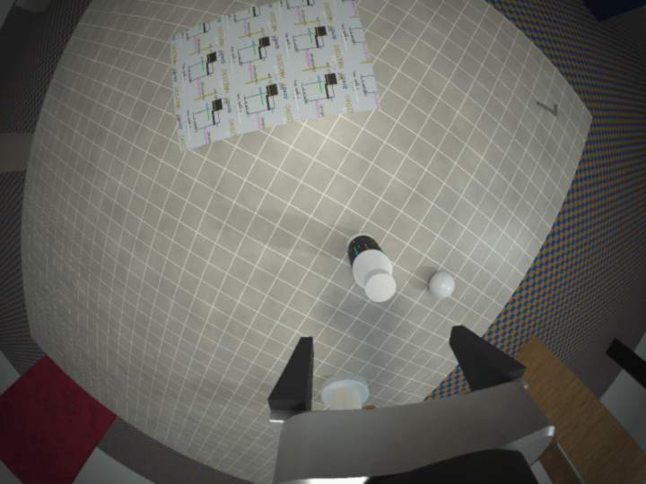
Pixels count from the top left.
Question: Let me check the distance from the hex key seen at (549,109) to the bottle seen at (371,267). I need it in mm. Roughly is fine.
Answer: The estimated distance from the bottle seen at (371,267) to the hex key seen at (549,109) is 442 millimetres.

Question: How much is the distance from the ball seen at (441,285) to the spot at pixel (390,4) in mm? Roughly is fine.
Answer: The distance of the ball seen at (441,285) from the spot at pixel (390,4) is about 439 millimetres.

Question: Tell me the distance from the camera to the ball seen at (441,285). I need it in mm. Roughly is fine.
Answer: Along the camera's viewing axis, the ball seen at (441,285) is 352 millimetres out.

